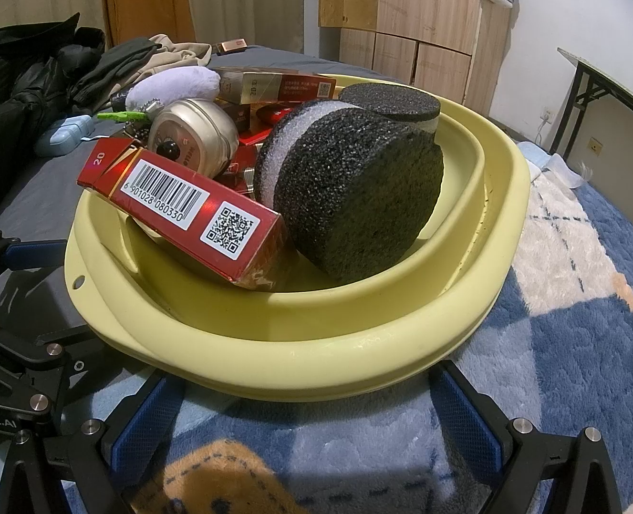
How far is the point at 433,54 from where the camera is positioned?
1293mm

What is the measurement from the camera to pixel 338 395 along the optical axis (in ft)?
0.239

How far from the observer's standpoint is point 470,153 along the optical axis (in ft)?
0.536

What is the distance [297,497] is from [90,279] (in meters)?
0.113

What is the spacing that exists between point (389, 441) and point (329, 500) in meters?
0.031

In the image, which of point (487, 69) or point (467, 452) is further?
point (487, 69)

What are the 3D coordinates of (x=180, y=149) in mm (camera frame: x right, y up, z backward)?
(-63, 51, -120)

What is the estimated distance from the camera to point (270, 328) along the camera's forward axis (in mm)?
91

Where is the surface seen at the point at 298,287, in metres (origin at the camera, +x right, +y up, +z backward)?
(-0.007, -0.012, -0.115)

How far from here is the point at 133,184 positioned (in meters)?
0.081

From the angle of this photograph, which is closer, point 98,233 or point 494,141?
point 98,233

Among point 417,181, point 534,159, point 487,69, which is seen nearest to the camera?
point 417,181

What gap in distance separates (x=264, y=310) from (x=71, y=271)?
9.1cm

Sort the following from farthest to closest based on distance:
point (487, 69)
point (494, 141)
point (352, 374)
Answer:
point (487, 69)
point (494, 141)
point (352, 374)

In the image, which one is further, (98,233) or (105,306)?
(98,233)

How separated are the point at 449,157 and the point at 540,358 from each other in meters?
0.140

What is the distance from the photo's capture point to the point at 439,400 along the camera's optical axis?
9.4 cm

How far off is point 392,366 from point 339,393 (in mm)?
16

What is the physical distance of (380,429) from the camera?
92 mm

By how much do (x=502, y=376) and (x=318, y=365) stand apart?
0.291ft

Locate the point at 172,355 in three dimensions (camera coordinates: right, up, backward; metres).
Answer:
(-0.040, -0.027, -0.072)

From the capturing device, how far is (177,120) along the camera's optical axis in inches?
4.52

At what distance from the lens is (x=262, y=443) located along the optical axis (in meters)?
0.090
